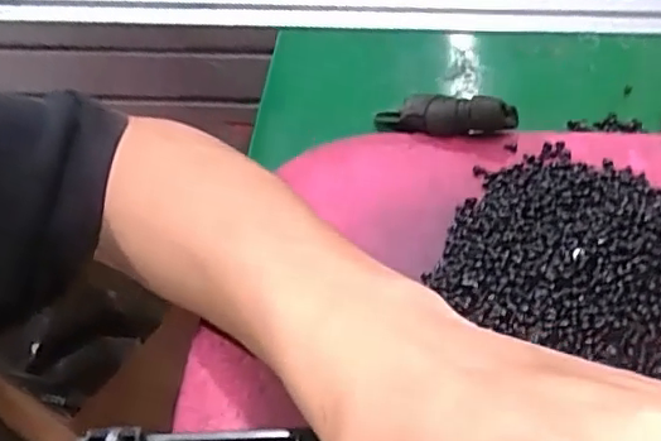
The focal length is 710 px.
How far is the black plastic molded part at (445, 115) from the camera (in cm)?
35.9
